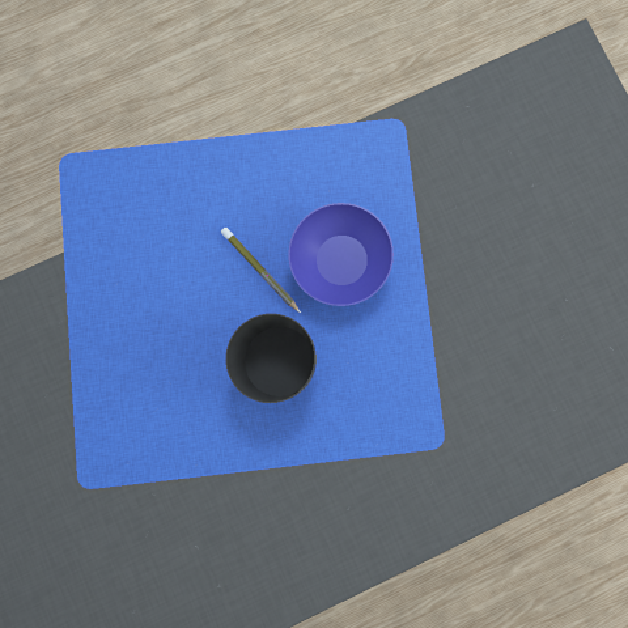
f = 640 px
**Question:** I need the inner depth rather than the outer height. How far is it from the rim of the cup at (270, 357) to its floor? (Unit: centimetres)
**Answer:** 8 centimeters.

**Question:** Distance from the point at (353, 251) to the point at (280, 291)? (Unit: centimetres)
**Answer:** 10 centimeters.

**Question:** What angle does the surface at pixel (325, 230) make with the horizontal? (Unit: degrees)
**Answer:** 44°.

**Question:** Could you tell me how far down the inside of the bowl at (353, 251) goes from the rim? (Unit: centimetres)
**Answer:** 4 centimeters.

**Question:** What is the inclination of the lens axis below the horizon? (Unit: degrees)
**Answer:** 82°.

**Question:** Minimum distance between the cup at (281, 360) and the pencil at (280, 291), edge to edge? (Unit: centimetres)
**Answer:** 2 centimeters.

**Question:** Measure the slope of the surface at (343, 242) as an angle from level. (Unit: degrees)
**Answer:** 1°.

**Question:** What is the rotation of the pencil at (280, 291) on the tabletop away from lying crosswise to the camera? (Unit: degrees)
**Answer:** 48°.

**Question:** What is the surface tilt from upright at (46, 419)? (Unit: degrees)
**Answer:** 90°.

